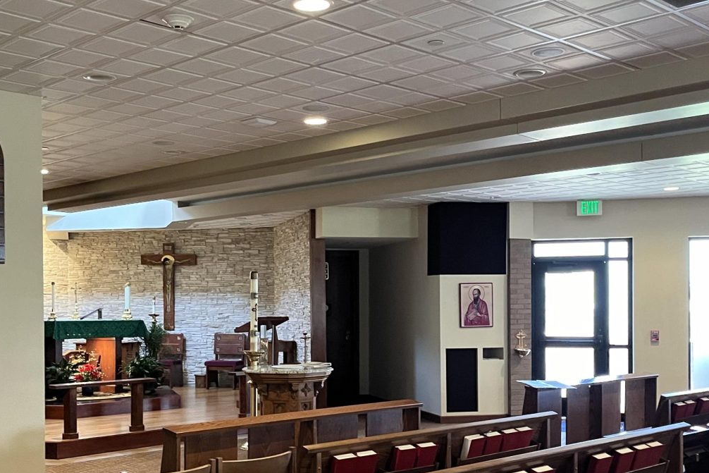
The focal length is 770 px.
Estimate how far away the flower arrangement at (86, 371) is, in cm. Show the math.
Edge pixels: (73, 373), (103, 373)
Physical size ≈ 38.2 cm
Size in pixels = 103 - 73 = 30 px
Distance = focal length × physical size / size in pixels = 770 × 38.2 / 30 = 980.5 cm
